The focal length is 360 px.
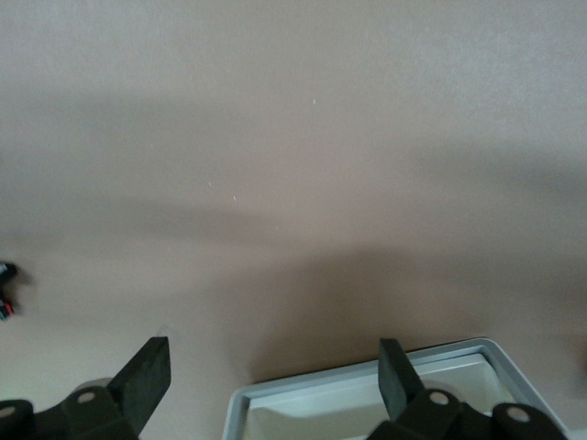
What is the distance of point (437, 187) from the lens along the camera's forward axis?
0.314 meters

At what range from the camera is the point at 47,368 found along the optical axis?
40.8cm

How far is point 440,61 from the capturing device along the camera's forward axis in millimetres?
278

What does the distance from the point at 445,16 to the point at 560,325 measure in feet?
1.056

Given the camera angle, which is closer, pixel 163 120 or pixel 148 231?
pixel 163 120

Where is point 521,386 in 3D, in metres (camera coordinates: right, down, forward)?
(0.198, 0.143, 0.311)

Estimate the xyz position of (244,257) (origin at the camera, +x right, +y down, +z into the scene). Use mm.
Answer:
(-51, 32, 346)

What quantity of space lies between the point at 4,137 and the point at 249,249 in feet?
0.780

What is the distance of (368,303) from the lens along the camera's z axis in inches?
14.21

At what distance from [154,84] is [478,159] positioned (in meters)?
0.280

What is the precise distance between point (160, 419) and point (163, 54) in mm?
408

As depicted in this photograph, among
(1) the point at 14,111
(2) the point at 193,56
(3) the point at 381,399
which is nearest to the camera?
(2) the point at 193,56

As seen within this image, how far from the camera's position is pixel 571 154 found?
0.300 metres

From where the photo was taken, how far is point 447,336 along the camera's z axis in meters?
0.372

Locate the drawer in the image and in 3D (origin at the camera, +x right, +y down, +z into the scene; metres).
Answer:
[368, 390], at (0.075, 0.175, 0.369)

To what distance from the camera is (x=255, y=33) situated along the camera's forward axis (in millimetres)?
275

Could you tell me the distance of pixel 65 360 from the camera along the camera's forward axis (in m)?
0.402
